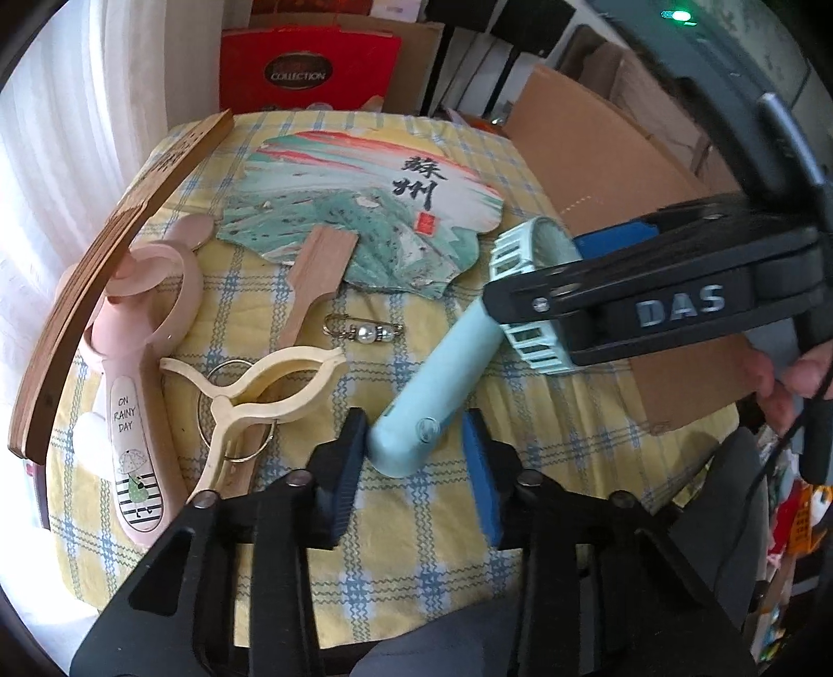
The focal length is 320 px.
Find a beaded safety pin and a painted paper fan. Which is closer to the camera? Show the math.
Beaded safety pin: at (365, 331), depth ≈ 14.8 cm
Painted paper fan: at (375, 219), depth ≈ 17.9 cm
Comparison: 14.8 < 17.9
Closer to the camera: beaded safety pin
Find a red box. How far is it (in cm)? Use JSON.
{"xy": [307, 68], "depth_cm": 37.3}
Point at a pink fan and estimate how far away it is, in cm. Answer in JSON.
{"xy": [141, 354], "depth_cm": 10.0}
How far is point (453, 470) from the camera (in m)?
0.127
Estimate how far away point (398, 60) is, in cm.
45.8
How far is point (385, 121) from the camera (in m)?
0.267
